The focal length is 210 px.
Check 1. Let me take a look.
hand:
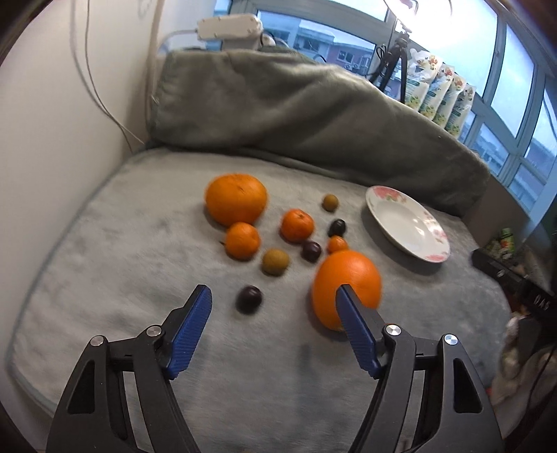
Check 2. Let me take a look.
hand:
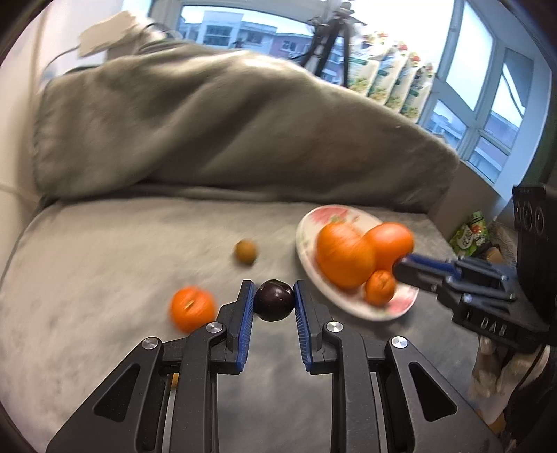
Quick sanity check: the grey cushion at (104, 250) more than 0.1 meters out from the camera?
yes
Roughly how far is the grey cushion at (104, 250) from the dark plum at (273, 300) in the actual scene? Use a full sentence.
The distance from the grey cushion at (104, 250) to the dark plum at (273, 300) is 0.210 meters.
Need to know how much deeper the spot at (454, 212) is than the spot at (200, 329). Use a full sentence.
Depth-wise, the spot at (454, 212) exceeds the spot at (200, 329) by 0.443 meters.
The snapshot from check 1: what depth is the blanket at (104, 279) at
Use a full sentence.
The blanket at (104, 279) lies at roughly 0.155 meters from the camera.
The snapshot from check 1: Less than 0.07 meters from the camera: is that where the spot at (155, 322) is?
no
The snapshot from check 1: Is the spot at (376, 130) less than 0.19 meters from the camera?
no
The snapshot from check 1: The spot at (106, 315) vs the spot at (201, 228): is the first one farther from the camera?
no
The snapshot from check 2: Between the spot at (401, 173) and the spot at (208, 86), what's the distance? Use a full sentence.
The segment joining the spot at (401, 173) and the spot at (208, 86) has a length of 0.361 meters.
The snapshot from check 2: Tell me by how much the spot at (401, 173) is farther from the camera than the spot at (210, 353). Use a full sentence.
Compared with the spot at (210, 353), the spot at (401, 173) is farther from the lens by 0.285 meters.
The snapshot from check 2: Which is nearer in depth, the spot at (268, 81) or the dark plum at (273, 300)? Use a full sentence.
Looking at the spot at (268, 81) and the dark plum at (273, 300), the camera sits closer to the dark plum at (273, 300).
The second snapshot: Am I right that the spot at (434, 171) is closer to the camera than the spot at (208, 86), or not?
no
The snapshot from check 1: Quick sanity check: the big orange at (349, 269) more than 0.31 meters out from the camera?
no
